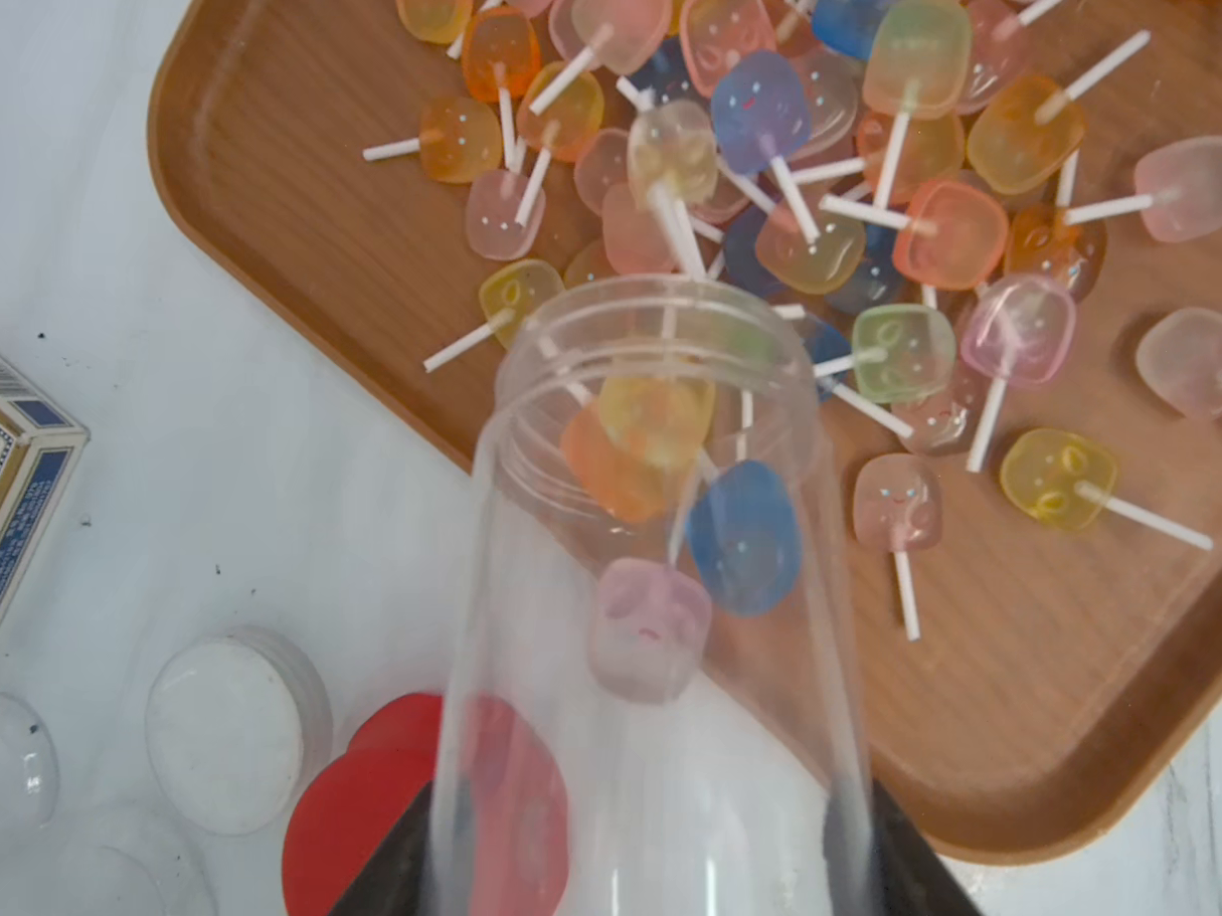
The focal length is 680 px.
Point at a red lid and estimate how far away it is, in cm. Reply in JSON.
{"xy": [367, 818], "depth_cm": 17.1}
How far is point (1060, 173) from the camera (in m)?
0.16
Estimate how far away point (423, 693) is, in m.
0.20
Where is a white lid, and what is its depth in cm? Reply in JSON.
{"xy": [231, 730], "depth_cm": 20.0}
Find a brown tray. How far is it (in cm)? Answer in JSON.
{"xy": [1187, 624], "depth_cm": 15.5}
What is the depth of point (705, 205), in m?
0.17
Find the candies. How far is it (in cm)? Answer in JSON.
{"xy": [827, 140], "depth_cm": 16.2}
